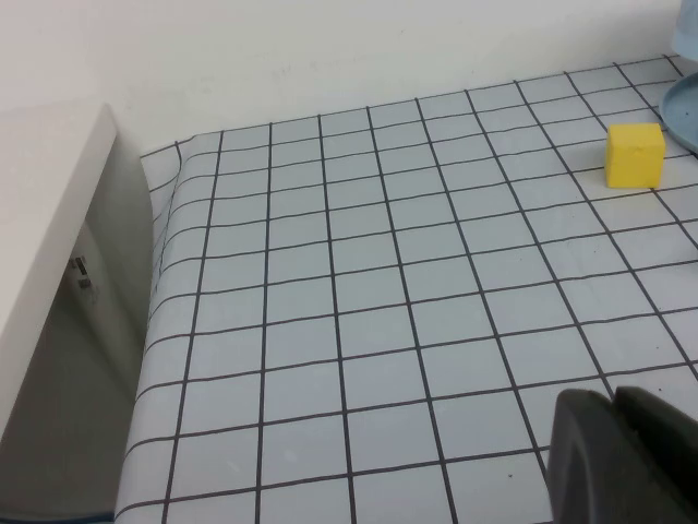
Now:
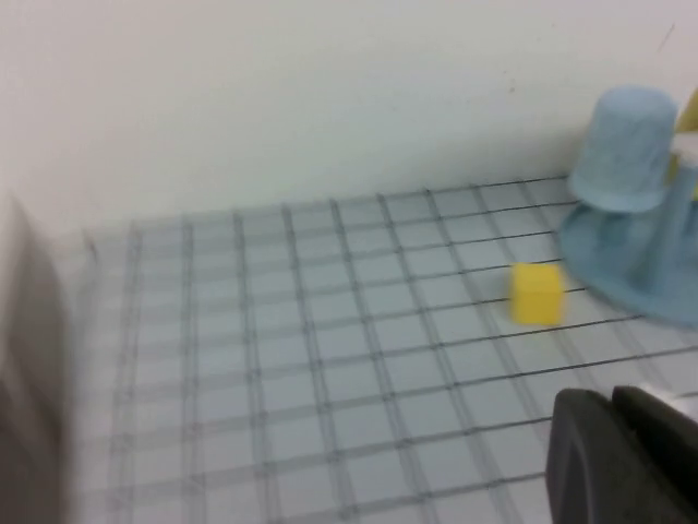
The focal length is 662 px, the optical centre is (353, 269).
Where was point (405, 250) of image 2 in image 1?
[489, 134]
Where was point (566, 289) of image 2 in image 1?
[668, 156]
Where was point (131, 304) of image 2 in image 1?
[217, 195]
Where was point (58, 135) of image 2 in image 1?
[144, 40]
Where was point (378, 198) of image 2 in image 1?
[463, 92]
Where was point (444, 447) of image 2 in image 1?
[533, 296]
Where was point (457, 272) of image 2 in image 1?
[545, 148]
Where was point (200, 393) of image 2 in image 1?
[284, 263]
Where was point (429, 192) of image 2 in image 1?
[515, 83]
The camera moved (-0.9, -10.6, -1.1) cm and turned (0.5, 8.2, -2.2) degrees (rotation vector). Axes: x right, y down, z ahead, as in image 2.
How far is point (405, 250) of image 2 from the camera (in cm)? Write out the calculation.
Match in image 1: (489, 134)
Lens distortion: small
Without the rotation = (489, 134) rotated by (-0.5, -8.2, 2.2) degrees = (397, 146)
Disparity in y = 146 − 250 = -104 px
Pixels from centre = 146 − 269 = -123 px
Depth = (focal length × move down − pixels from centre × move ahead) / disparity = (662 × (-10.6) − (-123) × (-1.1)) / (-104) = (-7017.2 − 135.3) / (-104) = -7152.5 / (-104) = 68.8 cm
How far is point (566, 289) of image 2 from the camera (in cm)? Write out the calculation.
Match in image 1: (668, 156)
Lens distortion: small
Without the rotation = (668, 156) rotated by (-0.5, -8.2, 2.2) degrees = (562, 178)
Disparity in y = 178 − 289 = -111 px
Pixels from centre = 178 − 269 = -91 px
Depth = (focal length × move down − pixels from centre × move ahead) / disparity = (662 × (-10.6) − (-91) × (-1.1)) / (-111) = (-7017.2 − 100.1) / (-111) = -7117.3 / (-111) = 64.1 cm
